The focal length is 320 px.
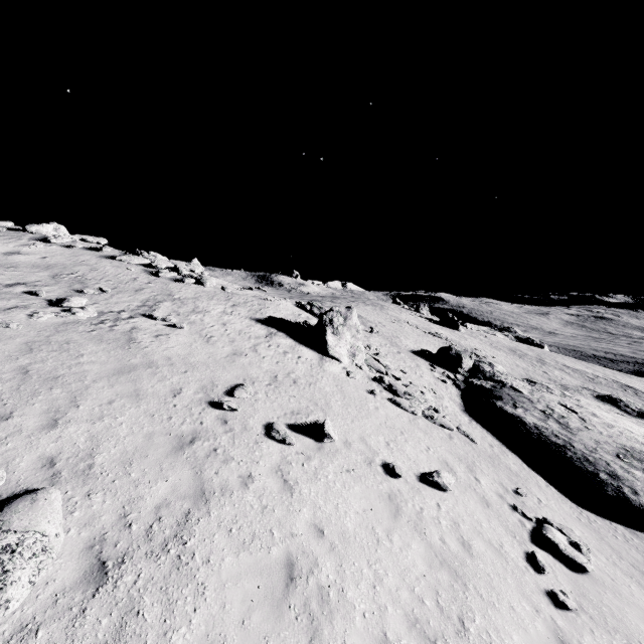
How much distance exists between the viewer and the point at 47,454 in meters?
7.00

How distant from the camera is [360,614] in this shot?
5852mm

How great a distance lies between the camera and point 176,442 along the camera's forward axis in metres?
8.48

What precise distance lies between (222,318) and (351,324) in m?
7.76

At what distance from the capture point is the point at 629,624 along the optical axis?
25.8ft

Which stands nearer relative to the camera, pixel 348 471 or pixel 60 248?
pixel 348 471

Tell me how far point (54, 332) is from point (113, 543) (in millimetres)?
9635

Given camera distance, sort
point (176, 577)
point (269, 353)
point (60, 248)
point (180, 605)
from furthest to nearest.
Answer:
1. point (60, 248)
2. point (269, 353)
3. point (176, 577)
4. point (180, 605)

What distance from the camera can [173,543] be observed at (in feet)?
19.6

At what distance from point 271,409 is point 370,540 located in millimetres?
5320

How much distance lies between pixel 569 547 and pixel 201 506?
35.6 ft

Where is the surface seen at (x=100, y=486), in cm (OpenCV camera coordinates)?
(-458, 339, 664)

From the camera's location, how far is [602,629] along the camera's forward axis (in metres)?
7.48

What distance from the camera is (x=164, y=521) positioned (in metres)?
6.34

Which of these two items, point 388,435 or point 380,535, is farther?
point 388,435

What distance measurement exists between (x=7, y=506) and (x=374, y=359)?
17.3 m

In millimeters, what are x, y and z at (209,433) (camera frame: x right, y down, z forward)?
(-3207, 3178, 9203)

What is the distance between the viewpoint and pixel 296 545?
6.75m

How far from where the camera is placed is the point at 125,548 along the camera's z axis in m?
5.66

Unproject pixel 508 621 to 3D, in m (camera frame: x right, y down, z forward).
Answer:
(3.96, 6.34, 6.82)

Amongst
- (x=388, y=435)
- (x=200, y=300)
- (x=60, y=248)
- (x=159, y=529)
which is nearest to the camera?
(x=159, y=529)

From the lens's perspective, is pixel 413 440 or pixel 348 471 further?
pixel 413 440

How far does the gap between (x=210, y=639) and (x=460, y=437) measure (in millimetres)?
13654
